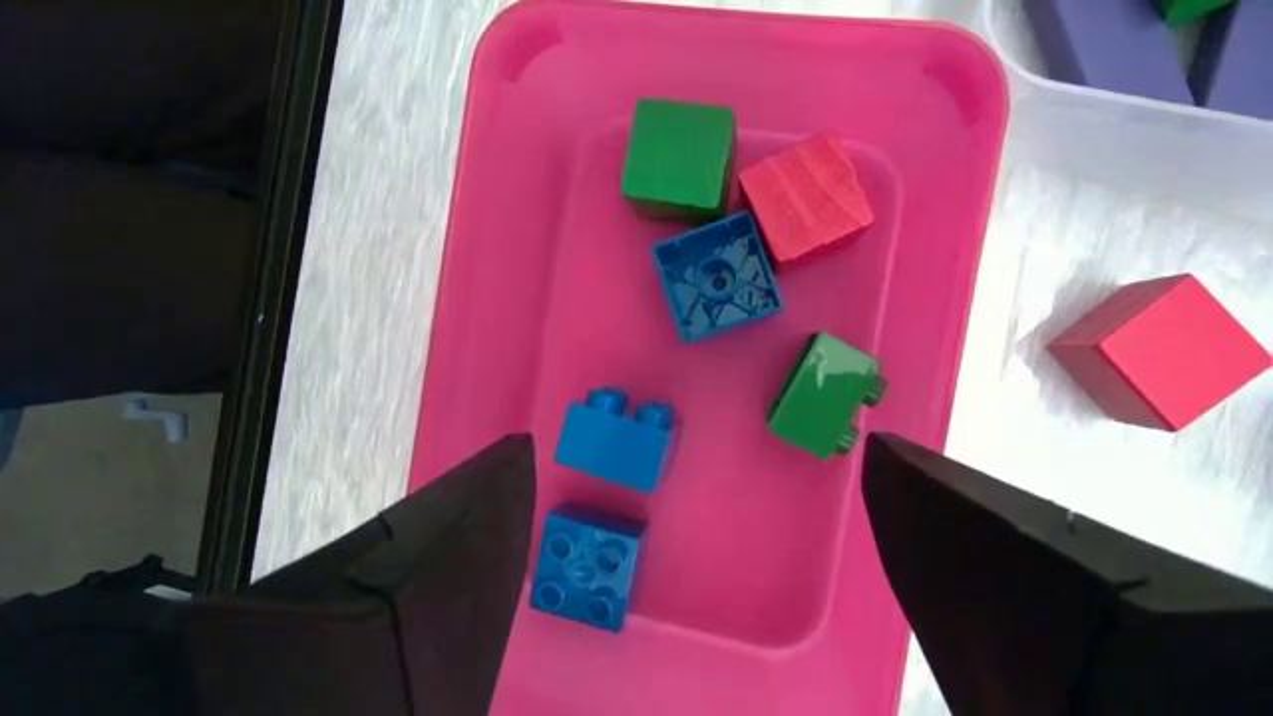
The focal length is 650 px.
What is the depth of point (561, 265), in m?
0.23
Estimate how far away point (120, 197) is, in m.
0.51
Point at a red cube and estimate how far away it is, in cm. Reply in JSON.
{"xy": [1160, 349], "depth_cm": 17.0}
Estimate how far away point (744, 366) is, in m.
0.22
